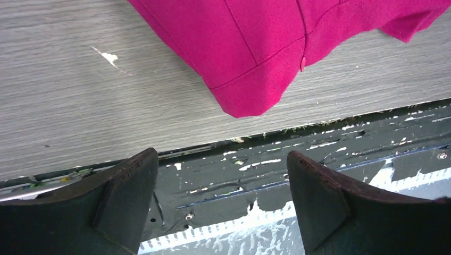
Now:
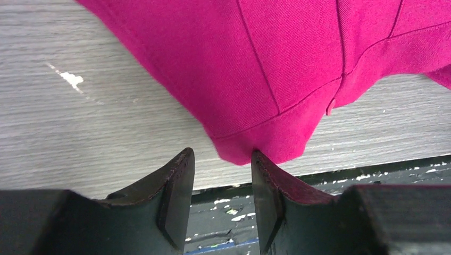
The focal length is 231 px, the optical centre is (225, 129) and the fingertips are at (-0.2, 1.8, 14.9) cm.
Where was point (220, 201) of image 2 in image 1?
[228, 153]
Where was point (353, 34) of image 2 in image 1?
[308, 1]
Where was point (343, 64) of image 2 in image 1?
[304, 25]
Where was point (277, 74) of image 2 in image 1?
[252, 34]
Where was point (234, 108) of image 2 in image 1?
[223, 61]
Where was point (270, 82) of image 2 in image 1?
[247, 41]
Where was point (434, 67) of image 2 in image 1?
[380, 23]
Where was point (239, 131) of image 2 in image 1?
[229, 81]
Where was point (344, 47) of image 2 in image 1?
[301, 11]
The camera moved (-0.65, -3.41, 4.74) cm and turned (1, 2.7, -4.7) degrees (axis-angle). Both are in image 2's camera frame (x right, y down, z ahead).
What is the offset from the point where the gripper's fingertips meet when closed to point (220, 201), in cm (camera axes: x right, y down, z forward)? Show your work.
Same point in image 1: (228, 153)
Lens distortion: small
Corrected for the turn = (228, 153) rotated by (-1, -2.7, 4.7) degrees = (215, 157)
Shift in y = 157 − 201 = -44 px
Pixels from centre = 157 − 129 = 28 px
Depth = (focal length × move down − pixels from centre × move ahead) / shift = (231 × (-3.41) − 28 × 4.74) / (-44) = (-787.71 − 132.72) / (-44) = -920.43 / (-44) = 20.9 cm
Right of the camera = (x − centre x) × depth / focal length = (220 − 225) × 20.9 / 231 = -0.5 cm
Down from the camera = (y − centre y) × depth / focal length = (201 − 129) × 20.9 / 231 = 6.5 cm
Offset = (right, down, depth) − fingertips = (-0.5, 6.5, 20.9) − (-0.2, 1.8, 14.9) = (-0.3, 4.7, 6.0) cm
Between the fingers? no
